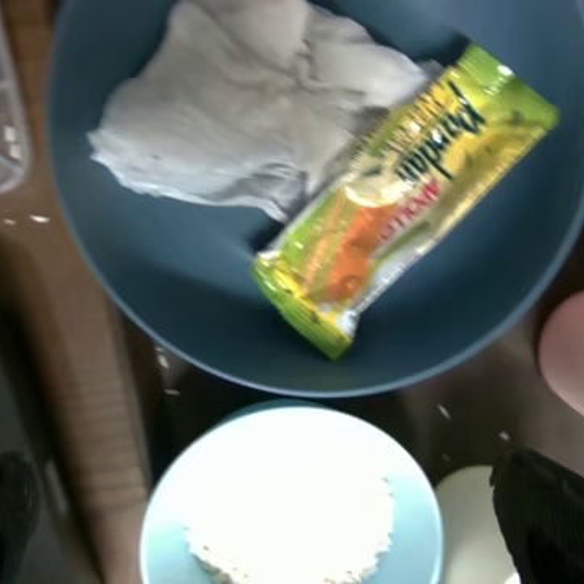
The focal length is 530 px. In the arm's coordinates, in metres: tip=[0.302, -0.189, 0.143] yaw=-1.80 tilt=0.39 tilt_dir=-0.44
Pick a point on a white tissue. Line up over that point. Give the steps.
White tissue: pixel (227, 127)
Going straight down, the gripper lands at: (235, 360)
Gap right in the image ≈ -0.003 m
Gap up in the image ≈ 0.090 m
Image right, in the arm's axes = (cos(yaw), sin(yaw)) = (cos(-1.80), sin(-1.80)) = (-0.227, -0.974)
Image up, in the arm's axes = (-sin(yaw), cos(yaw)) = (0.974, -0.227)
Move = gap right × image right + gap up × image up = -0.003 × (-0.227, -0.974) + 0.090 × (0.974, -0.227) = (0.088, -0.018) m
Goal = tip + move = (0.302, -0.189) + (0.088, -0.018) = (0.390, -0.207) m
Distance to move = √(0.088² + (-0.018)²) = 0.090 m
Lined up before the move (within 0.02 m)? 0.090 ≥ 0.02, so no
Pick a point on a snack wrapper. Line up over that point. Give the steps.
Snack wrapper: pixel (425, 164)
Going straight down, the gripper lands at: (235, 360)
Gap right in the image ≈ 0.078 m
Gap up in the image ≈ 0.077 m
Image right, in the arm's axes = (cos(yaw), sin(yaw)) = (cos(-1.80), sin(-1.80)) = (-0.227, -0.974)
Image up, in the arm's axes = (-sin(yaw), cos(yaw)) = (0.974, -0.227)
Move = gap right × image right + gap up × image up = 0.078 × (-0.227, -0.974) + 0.077 × (0.974, -0.227) = (0.057, -0.093) m
Goal = tip + move = (0.302, -0.189) + (0.057, -0.093) = (0.359, -0.282) m
Distance to move = √(0.057² + (-0.093)²) = 0.109 m
Lined up before the move (within 0.02 m)? 0.109 ≥ 0.02, so no
